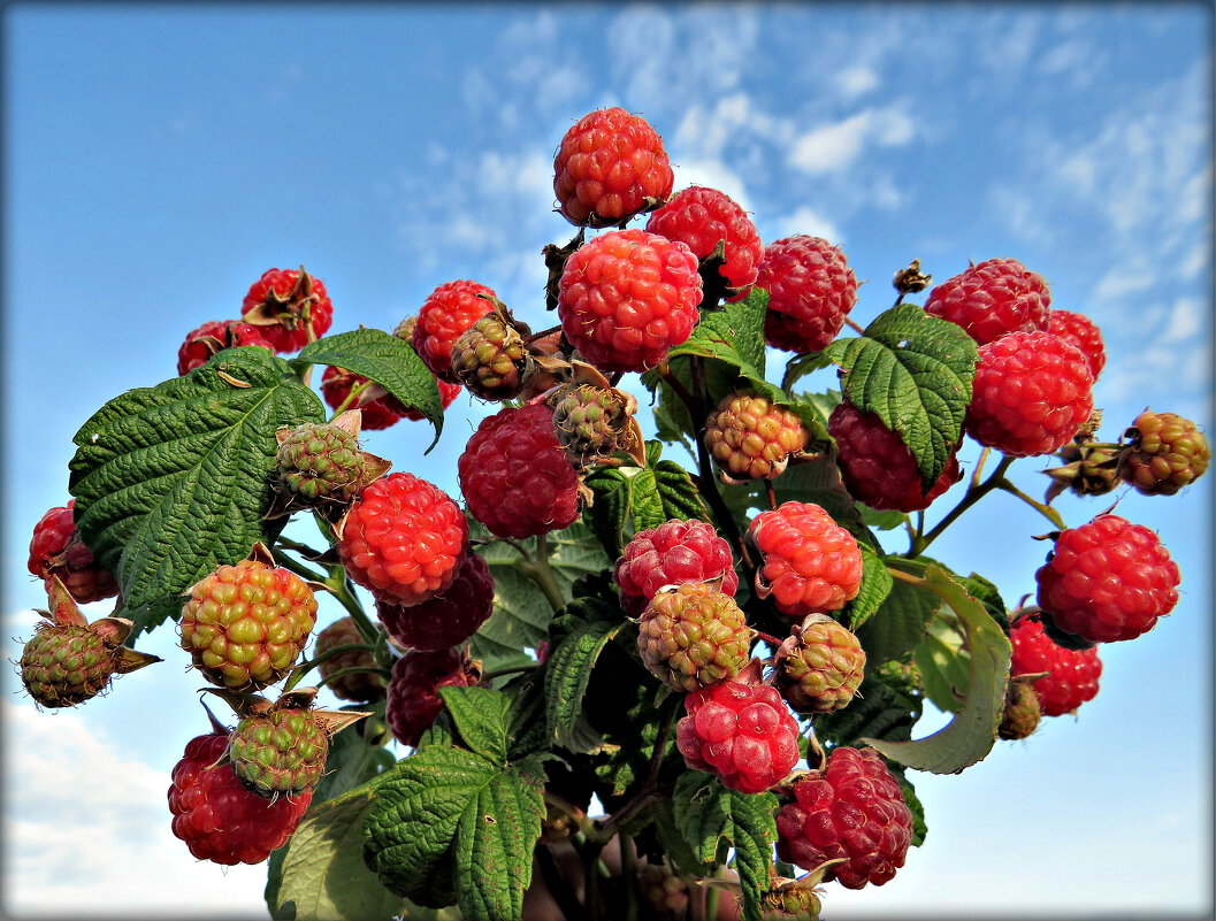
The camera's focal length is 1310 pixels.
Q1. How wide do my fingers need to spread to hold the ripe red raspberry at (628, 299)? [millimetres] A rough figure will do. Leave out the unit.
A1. 19

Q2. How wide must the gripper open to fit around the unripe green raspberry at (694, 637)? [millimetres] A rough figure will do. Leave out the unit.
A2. 14

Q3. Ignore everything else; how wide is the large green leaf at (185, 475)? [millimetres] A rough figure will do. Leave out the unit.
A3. 40

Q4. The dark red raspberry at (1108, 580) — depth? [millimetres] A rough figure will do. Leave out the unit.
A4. 200

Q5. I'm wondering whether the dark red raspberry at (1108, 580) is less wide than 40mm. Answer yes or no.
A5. yes

